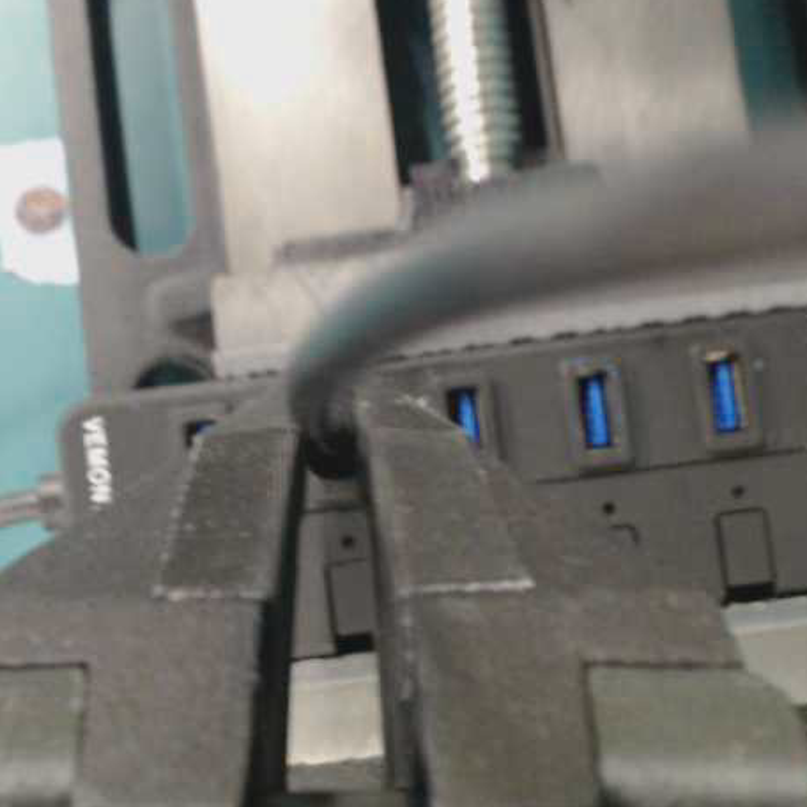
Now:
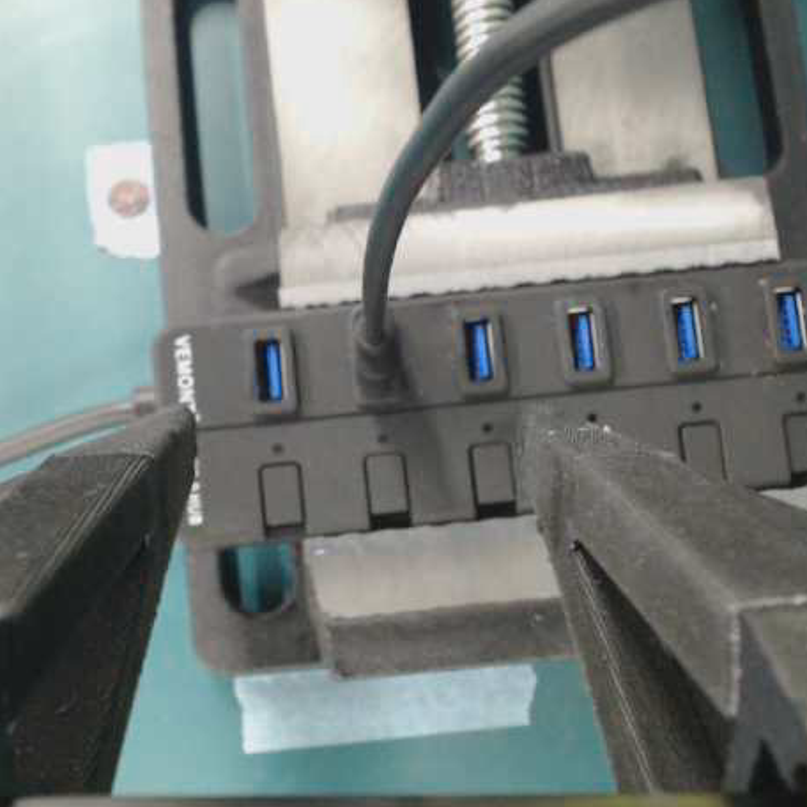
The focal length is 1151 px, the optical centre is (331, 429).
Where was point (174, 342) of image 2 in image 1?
[83, 425]
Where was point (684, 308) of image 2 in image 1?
[721, 367]
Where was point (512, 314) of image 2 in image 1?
[506, 379]
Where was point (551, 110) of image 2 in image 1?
[550, 102]
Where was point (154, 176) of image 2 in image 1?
[69, 187]
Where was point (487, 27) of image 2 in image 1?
[470, 3]
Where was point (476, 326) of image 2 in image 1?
[462, 396]
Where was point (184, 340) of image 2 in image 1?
[96, 423]
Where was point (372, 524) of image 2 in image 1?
[337, 649]
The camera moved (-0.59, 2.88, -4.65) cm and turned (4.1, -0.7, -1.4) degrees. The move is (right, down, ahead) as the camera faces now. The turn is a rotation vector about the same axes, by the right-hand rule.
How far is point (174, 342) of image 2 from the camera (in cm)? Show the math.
In image 1: (83, 425)
Lens distortion: small
With the camera's turn undone = (83, 425) rotated by (-4.1, 0.7, 1.4) degrees = (96, 501)
Disparity in y = 501 − 342 = 159 px
Pixels from centre = 501 − 429 = 72 px
Depth = (focal length × move down − pixels from centre × move ahead) ÷ disparity = (1151 × 2.88 − 72 × (-4.65)) ÷ 159 = (3314.88 − (-334.8)) ÷ 159 = 3649.68 ÷ 159 = 23.0 cm
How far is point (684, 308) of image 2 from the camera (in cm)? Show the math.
In image 1: (721, 367)
Lens distortion: small
With the camera's turn undone = (721, 367) rotated by (-4.1, 0.7, 1.4) degrees = (737, 459)
Disparity in y = 459 − 308 = 151 px
Pixels from centre = 459 − 429 = 30 px
Depth = (focal length × move down − pixels from centre × move ahead) ÷ disparity = (1151 × 2.88 − 30 × (-4.65)) ÷ 151 = (3314.88 − (-139.5)) ÷ 151 = 3454.38 ÷ 151 = 22.9 cm
